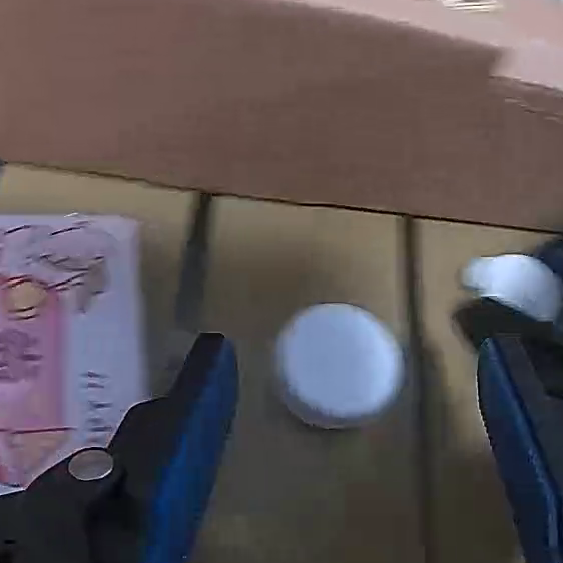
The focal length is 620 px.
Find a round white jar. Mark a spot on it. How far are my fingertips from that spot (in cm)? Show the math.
Where the fingertips would meet: pixel (355, 351), depth ≈ 13.1 cm
Round white jar: pixel (339, 365), depth ≈ 13.4 cm
Forward = object depth - fingertip depth = 13.4 - 13.1 = 0.3 cm
Right of the fingertips ≈ -0.4 cm
Down from the fingertips ≈ 0.4 cm
Total distance = sqrt(forward^2 + right^2 + down^2) = sqrt(0.3^2 + (-0.4)^2 + 0.4^2) = 0.6 cm
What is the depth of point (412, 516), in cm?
12.7
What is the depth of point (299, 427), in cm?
13.1
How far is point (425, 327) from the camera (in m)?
0.157
